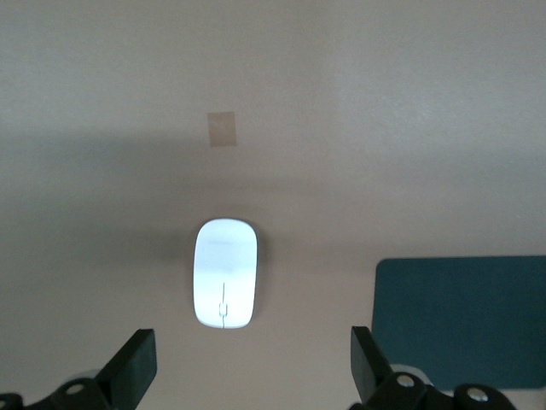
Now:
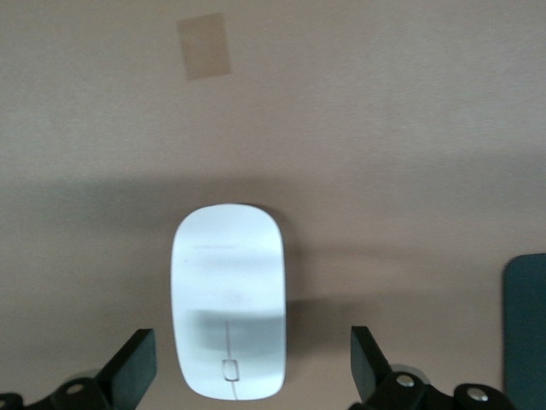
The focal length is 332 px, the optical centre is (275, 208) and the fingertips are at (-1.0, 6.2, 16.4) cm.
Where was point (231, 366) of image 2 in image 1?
[223, 307]
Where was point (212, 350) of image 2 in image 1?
[213, 297]
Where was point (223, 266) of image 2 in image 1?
[224, 253]
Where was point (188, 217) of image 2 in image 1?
[205, 224]
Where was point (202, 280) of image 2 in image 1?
[212, 259]
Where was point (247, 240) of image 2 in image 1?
[238, 240]
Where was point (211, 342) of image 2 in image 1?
[213, 292]
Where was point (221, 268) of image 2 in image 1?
[223, 254]
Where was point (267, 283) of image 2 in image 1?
[247, 265]
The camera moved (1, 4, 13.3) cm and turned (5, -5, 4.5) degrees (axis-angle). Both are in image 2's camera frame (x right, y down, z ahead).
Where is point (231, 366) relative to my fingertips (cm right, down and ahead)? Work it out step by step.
In image 1: (223, 307)
Lens distortion: small
With the camera's turn undone = (223, 307) rotated by (-5, 5, -4.5) degrees = (260, 341)
Disparity in x = 260 − 231 = 29 px
Pixels from centre = 260 − 275 = -15 px
Depth = (focal length × move right − pixels from centre × move ahead) ÷ disparity = (332 × 1 − (-15) × 13.3) ÷ 29 = (332 − (-199.5)) ÷ 29 = 531.5 ÷ 29 = 18.3 cm
Right of the camera = (x − centre x) × depth ÷ focal length = (231 − 275) × 18.3 ÷ 332 = -2.4 cm
Down from the camera = (y − centre y) × depth ÷ focal length = (366 − 208) × 18.3 ÷ 332 = 8.7 cm
From the fingertips = (right, down, depth) − fingertips = (-2.4, 8.7, 18.3) − (-1.0, 6.2, 16.4) = (-1.4, 2.5, 1.9) cm
Between the fingers? no
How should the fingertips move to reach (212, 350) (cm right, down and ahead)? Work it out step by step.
In image 1: (213, 297)
Lens distortion: small
With the camera's turn undone = (213, 297) rotated by (-5, 5, -4.5) degrees = (250, 331)
Disparity in x = 250 − 212 = 38 px
Pixels from centre = 250 − 275 = -25 px
Depth = (focal length × move right − pixels from centre × move ahead) ÷ disparity = (332 × 1 − (-25) × 13.3) ÷ 38 = (332 − (-332.5)) ÷ 38 = 664.5 ÷ 38 = 17.5 cm
Right of the camera = (x − centre x) × depth ÷ focal length = (212 − 275) × 17.5 ÷ 332 = -3.3 cm
Down from the camera = (y − centre y) × depth ÷ focal length = (350 − 208) × 17.5 ÷ 332 = 7.5 cm
From the fingertips = (right, down, depth) − fingertips = (-3.3, 7.5, 17.5) − (-1.0, 6.2, 16.4) = (-2.3, 1.3, 1.1) cm
Between the fingers? maybe
